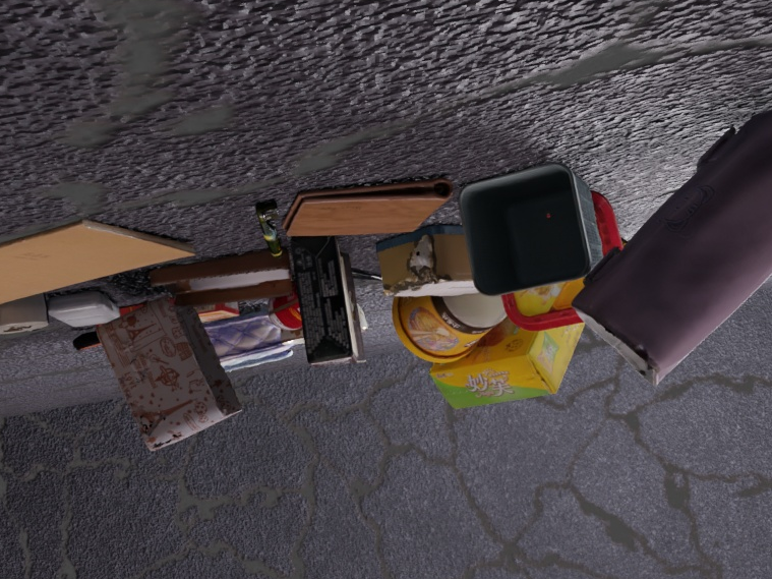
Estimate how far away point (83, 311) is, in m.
0.955
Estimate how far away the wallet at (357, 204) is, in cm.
71.5
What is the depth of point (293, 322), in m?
1.166
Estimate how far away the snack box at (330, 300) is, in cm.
87.1
